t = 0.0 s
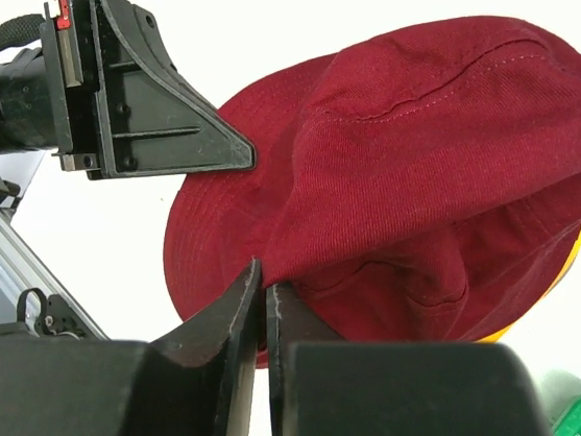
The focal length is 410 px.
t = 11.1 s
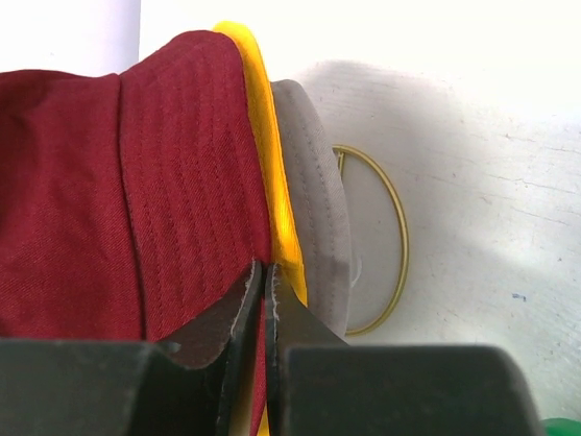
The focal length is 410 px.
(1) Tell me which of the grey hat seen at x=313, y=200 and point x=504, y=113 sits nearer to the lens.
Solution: grey hat seen at x=313, y=200
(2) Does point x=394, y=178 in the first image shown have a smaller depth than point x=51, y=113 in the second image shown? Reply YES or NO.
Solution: YES
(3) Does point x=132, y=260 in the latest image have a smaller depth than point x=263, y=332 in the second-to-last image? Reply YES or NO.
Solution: NO
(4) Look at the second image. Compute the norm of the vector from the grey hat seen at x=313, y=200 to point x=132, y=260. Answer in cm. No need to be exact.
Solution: 8
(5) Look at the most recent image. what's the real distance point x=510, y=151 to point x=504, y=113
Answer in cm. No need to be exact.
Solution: 2
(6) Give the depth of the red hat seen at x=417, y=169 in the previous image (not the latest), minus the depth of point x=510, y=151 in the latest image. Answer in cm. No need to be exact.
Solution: -7
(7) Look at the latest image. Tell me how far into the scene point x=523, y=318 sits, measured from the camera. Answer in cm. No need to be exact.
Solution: 20
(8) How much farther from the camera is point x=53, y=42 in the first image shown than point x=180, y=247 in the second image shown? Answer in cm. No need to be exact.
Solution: 5
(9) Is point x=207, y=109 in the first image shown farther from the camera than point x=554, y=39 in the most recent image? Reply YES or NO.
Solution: YES
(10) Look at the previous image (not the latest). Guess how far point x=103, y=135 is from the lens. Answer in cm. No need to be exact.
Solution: 23
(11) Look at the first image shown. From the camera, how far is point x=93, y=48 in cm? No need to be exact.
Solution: 22
